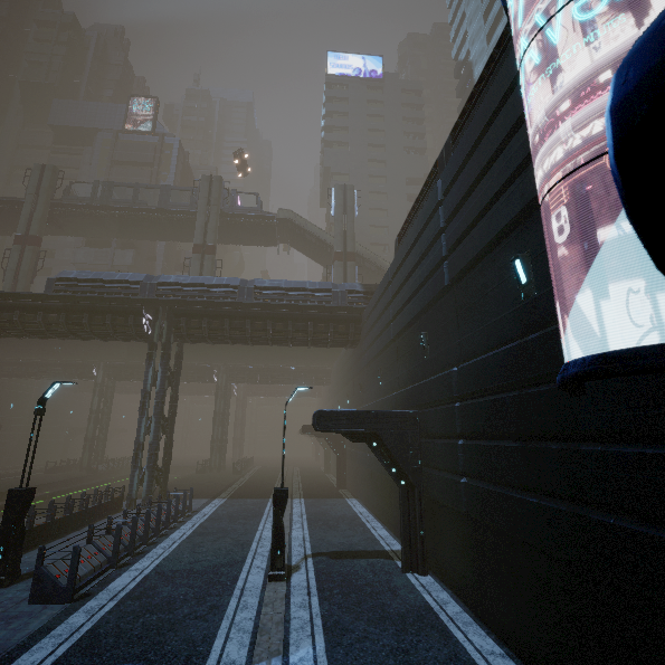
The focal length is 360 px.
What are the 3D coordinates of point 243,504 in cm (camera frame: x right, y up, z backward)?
(-544, -1045, -2130)

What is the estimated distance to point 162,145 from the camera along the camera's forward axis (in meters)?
54.7

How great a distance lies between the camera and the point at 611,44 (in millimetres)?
5151

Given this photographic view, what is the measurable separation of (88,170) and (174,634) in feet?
221

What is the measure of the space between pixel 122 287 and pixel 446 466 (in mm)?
21503

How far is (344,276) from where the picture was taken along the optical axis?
35.7 meters

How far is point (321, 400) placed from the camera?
58.0 m

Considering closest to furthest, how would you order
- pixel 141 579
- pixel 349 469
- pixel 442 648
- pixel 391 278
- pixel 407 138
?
1. pixel 442 648
2. pixel 141 579
3. pixel 391 278
4. pixel 349 469
5. pixel 407 138

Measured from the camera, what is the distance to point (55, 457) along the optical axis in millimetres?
51685

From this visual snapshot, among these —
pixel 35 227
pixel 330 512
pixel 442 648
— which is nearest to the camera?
pixel 442 648

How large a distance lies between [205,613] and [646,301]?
10514 millimetres

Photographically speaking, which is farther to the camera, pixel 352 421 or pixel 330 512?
pixel 330 512

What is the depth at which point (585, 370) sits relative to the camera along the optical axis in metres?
3.62

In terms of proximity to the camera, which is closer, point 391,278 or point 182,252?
point 391,278

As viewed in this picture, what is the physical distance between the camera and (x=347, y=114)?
200ft

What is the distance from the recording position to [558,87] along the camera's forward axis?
618 cm

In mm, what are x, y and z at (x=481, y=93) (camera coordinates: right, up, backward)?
(3922, 6316, -9722)

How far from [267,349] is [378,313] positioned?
17.5 metres

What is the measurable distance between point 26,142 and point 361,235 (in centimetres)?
6432

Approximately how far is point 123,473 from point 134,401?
1365 inches

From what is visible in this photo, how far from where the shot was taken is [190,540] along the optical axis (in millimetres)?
13920

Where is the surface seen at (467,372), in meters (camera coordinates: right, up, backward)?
(3.33, -1.00, -8.87)
